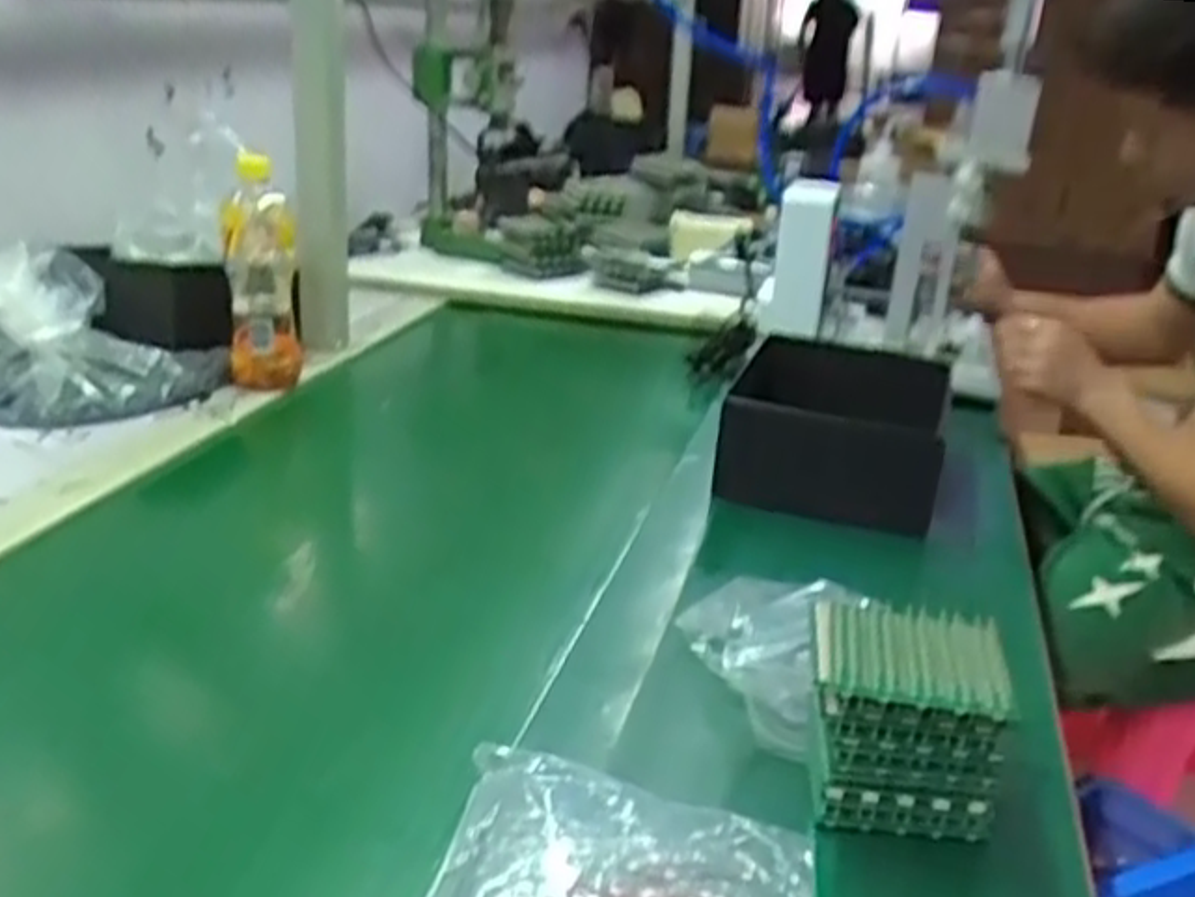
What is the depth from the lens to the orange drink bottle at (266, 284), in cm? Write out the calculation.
Edges: (252, 150), (264, 391)
Physical size parallel to the image plane ≈ 23.2 cm
Apparent size = √((264 - 252)² + (391 - 150)²) = 241 px
Focal length ≈ 1140 px
Distance = focal length × physical size / apparent size = 1140 × 23.2 / 241 = 109.7 cm
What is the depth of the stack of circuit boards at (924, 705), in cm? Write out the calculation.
Edges: (912, 608), (912, 837)
Physical size parallel to the image plane ≈ 11.6 cm
Apparent size = 837 - 608 = 229 px
Distance = focal length × physical size / apparent size = 1140 × 11.6 / 229 = 57.7 cm
